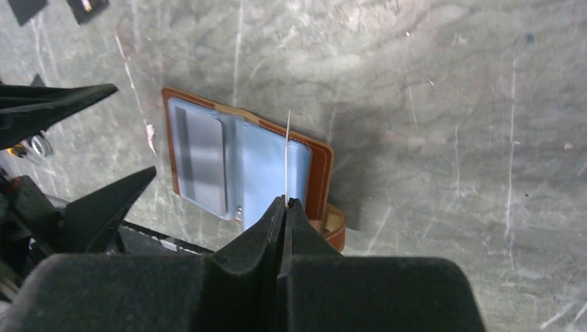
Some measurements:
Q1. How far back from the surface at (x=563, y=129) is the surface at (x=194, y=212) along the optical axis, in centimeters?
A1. 17.4

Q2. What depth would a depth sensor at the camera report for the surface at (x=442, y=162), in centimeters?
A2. 15.6

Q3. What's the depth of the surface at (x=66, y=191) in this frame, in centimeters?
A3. 47.3

